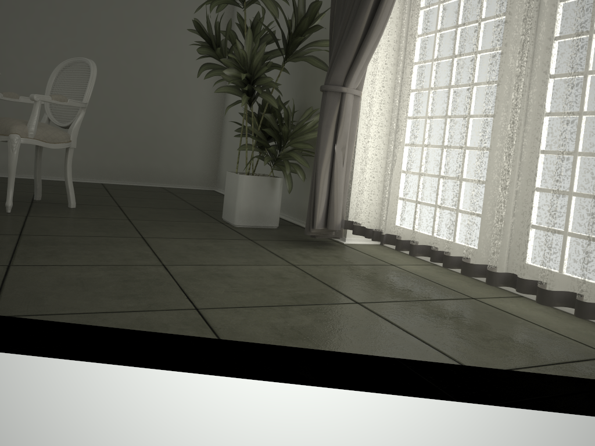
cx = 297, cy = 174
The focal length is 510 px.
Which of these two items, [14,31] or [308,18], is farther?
[14,31]

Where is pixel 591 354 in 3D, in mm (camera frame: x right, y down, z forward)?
(938, 574, 1635)

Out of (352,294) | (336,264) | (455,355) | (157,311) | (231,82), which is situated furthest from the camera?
(231,82)

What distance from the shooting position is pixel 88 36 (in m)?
5.27

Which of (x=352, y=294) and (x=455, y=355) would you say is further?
(x=352, y=294)

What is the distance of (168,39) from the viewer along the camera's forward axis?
5.61m

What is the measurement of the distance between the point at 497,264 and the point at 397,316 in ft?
1.64

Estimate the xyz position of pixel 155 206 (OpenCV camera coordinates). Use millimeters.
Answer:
(-1122, 252, 4051)

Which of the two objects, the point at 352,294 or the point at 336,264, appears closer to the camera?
the point at 352,294

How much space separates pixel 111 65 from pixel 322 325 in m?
4.56

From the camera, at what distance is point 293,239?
3191mm

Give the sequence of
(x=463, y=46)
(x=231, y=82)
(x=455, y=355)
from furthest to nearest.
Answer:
1. (x=231, y=82)
2. (x=463, y=46)
3. (x=455, y=355)

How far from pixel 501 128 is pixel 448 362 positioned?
107 centimetres

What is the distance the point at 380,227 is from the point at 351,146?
54cm

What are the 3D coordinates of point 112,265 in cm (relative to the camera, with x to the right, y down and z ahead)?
(-77, 38, 212)

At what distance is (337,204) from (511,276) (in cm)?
114

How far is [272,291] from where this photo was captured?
1.97 m

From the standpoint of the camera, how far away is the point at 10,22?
16.3ft

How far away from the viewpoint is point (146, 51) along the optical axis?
5527 mm

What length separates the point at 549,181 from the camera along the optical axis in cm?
192

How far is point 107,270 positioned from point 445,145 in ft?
5.32

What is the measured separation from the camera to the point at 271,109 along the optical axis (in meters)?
3.84

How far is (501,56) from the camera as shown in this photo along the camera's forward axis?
210 centimetres
